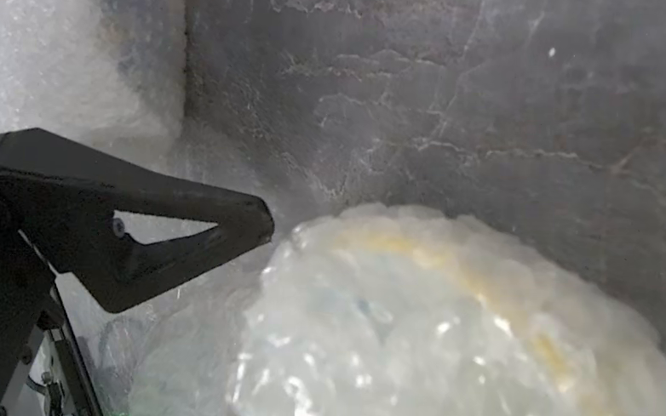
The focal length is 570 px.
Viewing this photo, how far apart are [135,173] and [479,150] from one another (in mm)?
108

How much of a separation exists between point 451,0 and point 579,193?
0.216ft

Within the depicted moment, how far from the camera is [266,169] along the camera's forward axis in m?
0.25

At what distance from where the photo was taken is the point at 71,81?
233mm

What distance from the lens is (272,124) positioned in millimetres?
245

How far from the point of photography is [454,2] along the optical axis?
16.0cm

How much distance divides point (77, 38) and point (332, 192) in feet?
0.38

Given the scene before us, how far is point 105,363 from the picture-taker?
1.489 ft

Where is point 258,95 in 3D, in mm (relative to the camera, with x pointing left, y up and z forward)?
(31, 46, 253)

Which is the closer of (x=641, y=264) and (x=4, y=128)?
(x=641, y=264)

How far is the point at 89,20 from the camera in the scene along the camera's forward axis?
0.778 feet

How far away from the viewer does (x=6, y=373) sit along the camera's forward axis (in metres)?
0.18

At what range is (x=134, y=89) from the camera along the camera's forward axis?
23.8 centimetres

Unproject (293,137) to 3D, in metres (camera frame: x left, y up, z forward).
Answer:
(0.015, 0.027, 0.233)

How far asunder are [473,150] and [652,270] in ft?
0.19

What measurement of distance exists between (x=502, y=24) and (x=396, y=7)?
0.04 meters

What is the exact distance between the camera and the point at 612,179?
0.12 meters

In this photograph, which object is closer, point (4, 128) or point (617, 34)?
point (617, 34)

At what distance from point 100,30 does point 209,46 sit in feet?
0.20

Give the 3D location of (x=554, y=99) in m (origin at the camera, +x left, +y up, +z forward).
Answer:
(-0.056, 0.025, 0.136)
